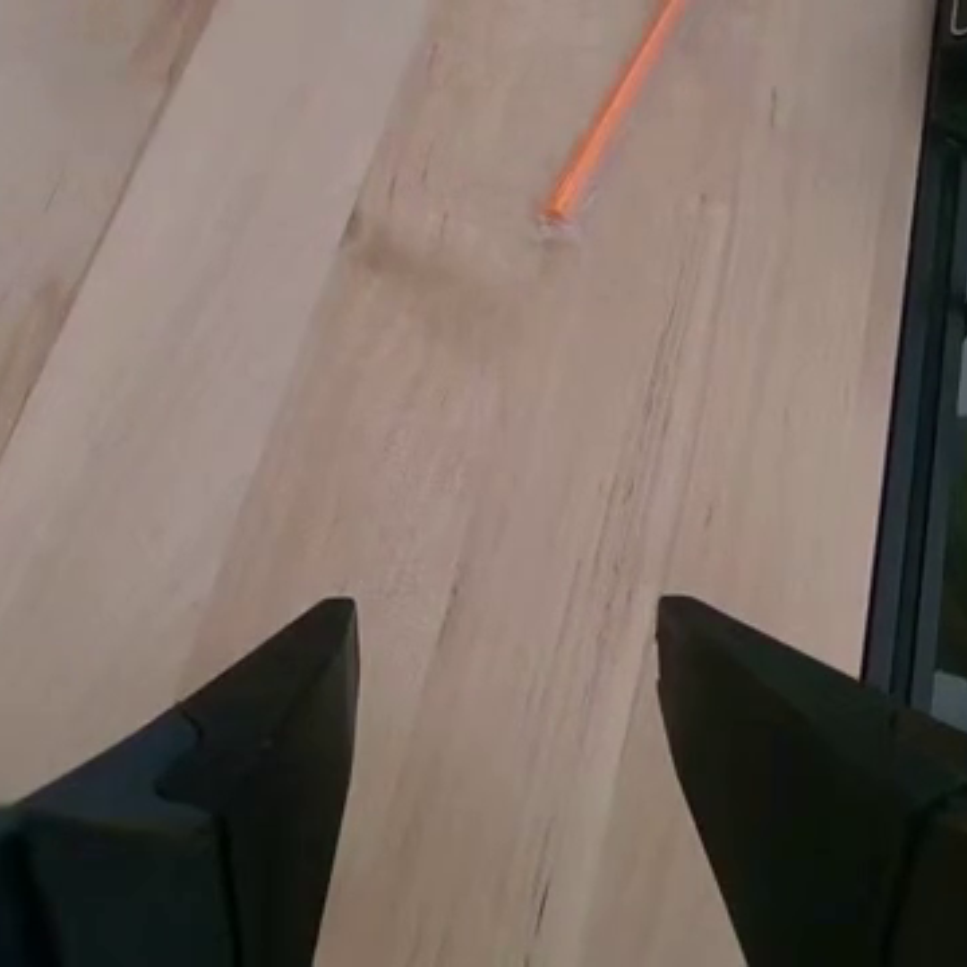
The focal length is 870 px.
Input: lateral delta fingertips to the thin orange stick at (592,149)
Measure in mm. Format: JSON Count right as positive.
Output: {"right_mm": 30}
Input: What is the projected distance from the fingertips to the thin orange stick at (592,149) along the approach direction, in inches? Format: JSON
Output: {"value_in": 5.7}
